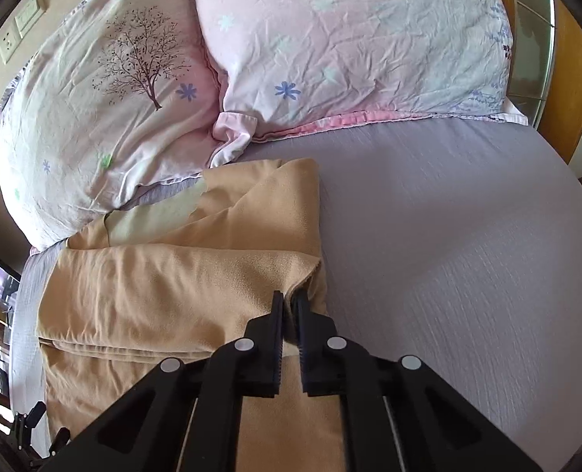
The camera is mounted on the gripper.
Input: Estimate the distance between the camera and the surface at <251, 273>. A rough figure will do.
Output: 148mm.
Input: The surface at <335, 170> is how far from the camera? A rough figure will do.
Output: 223mm.
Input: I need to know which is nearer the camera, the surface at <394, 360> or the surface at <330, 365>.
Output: The surface at <330, 365>.
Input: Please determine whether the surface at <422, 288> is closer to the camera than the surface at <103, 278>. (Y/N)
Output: Y.
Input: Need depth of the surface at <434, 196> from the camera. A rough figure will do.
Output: 186mm.
